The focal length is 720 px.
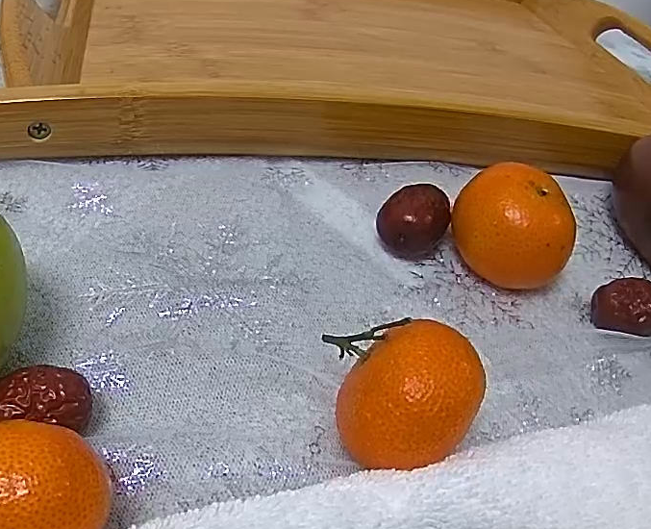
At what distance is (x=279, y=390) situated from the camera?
0.610 ft

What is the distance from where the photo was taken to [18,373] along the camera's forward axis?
161 mm

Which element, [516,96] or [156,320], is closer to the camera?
[156,320]

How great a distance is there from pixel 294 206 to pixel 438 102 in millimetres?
71

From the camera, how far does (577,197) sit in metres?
0.287

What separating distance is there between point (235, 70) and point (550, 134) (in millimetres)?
135

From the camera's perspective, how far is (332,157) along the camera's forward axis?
0.269 m

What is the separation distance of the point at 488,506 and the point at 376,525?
2.8 centimetres

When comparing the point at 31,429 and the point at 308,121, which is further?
the point at 308,121

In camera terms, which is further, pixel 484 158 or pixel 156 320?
pixel 484 158

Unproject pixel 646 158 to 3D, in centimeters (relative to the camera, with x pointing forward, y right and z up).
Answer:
(26.1, 12.7, 4.5)

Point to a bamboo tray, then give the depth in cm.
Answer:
(295, 32), 35.8 cm

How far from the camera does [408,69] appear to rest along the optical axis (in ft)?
1.119

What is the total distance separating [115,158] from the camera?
0.825ft

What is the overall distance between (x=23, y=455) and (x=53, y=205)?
0.121 m

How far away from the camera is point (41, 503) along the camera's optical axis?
12.3 cm

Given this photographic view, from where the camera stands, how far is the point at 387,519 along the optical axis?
0.145 meters

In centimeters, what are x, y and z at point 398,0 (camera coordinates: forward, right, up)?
(44.0, 5.1, 16.9)
